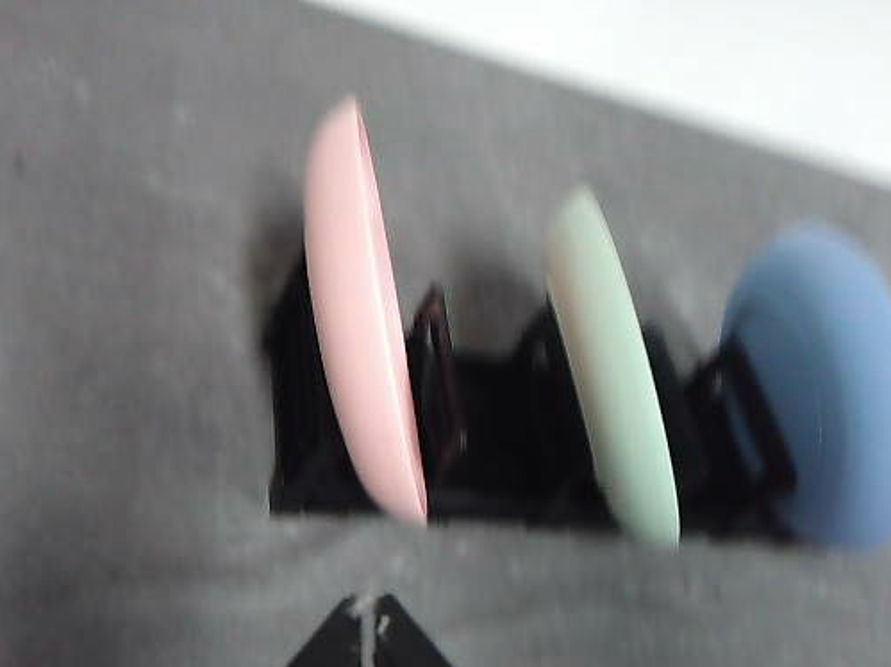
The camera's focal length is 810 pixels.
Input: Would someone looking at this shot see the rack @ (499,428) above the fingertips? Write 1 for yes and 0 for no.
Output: 1
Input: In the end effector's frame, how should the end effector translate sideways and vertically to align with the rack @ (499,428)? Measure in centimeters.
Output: right by 7.9, down by 10.3
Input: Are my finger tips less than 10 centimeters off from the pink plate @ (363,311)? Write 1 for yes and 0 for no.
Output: 0
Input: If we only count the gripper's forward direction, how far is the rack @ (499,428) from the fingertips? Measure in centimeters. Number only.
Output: 36.2
